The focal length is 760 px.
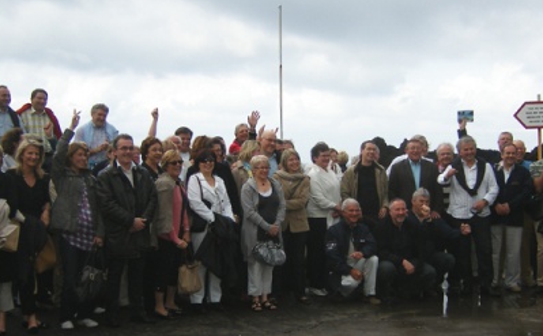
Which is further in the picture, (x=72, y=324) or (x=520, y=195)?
(x=520, y=195)

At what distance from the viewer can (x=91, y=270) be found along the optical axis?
872 cm

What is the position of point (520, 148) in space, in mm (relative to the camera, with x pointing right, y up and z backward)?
(3950, 304, -11928)

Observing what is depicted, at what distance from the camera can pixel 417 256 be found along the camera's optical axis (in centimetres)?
1115

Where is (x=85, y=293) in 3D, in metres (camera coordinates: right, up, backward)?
(-2.11, -1.42, -8.62)

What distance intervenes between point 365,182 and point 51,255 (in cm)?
485

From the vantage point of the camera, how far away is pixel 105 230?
900 centimetres

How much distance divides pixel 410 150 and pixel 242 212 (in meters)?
2.96

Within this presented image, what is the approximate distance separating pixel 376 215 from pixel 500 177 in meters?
1.98

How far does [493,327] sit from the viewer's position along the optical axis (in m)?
9.07

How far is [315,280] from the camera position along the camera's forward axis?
37.2 feet

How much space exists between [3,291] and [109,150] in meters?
2.73

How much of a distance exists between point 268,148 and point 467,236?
128 inches

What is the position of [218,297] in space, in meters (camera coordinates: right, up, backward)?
(-0.71, -1.72, -10.08)

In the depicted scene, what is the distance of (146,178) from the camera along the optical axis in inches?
367

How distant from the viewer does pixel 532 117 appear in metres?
14.7

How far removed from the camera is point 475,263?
38.5ft

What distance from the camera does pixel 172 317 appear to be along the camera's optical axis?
9.59m

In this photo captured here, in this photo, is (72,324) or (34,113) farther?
(34,113)

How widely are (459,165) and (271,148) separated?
286 centimetres

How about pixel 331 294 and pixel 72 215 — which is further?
pixel 331 294
